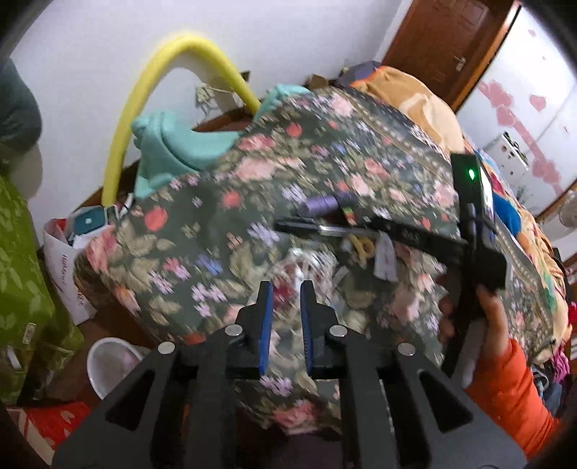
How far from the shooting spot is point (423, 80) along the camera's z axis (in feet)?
5.688

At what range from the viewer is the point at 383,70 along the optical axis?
49.7cm

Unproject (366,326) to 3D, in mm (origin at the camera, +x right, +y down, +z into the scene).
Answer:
(78, 93, 197)

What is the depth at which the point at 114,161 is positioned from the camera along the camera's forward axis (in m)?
0.574

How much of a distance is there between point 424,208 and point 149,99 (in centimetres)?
87.9

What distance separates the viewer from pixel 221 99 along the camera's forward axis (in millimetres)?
879

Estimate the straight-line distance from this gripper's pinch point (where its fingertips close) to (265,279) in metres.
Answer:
0.083

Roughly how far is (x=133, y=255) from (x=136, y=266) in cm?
1.3

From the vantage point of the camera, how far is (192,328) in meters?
0.160

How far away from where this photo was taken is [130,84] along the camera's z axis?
1.497 feet

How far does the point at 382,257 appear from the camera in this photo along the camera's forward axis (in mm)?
239

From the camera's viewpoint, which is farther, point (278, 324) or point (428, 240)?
point (278, 324)

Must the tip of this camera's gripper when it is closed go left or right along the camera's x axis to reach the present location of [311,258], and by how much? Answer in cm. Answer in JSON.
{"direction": "right", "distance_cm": 2.4}

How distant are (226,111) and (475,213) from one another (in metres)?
1.137

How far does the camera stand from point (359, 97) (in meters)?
0.422

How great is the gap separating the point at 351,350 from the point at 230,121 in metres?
1.203

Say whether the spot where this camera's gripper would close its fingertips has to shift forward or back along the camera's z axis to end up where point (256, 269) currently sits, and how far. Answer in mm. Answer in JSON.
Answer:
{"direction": "forward", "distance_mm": 81}

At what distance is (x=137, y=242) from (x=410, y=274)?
1.121ft

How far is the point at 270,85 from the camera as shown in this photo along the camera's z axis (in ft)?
3.585

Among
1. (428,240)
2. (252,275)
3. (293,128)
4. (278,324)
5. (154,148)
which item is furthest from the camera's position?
(154,148)

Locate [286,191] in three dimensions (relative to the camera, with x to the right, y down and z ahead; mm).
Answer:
(-3, -47, 249)

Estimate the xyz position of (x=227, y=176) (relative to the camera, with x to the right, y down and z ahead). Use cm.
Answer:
(-7.2, -6.6, 24.8)

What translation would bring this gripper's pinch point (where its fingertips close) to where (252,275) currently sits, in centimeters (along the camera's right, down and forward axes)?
(-3.4, 0.6, 7.8)

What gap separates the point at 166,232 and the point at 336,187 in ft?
0.720

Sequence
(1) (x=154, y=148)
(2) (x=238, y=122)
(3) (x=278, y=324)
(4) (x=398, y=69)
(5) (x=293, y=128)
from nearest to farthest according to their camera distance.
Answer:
1. (3) (x=278, y=324)
2. (5) (x=293, y=128)
3. (1) (x=154, y=148)
4. (2) (x=238, y=122)
5. (4) (x=398, y=69)

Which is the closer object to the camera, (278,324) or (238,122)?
(278,324)

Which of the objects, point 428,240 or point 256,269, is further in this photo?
point 256,269
